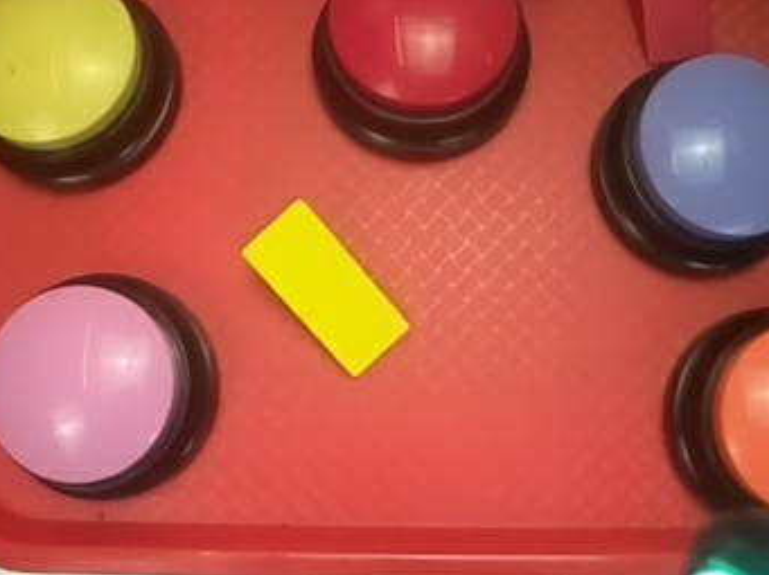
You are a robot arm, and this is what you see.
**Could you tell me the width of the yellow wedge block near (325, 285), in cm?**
approx. 3.1 centimeters

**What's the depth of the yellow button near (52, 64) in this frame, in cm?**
approx. 26.1 centimeters

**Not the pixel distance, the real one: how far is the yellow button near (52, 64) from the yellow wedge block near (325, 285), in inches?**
approx. 5.0 inches

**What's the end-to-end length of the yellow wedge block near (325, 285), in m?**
approx. 0.064 meters

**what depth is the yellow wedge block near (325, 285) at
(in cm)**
approx. 27.6 centimeters

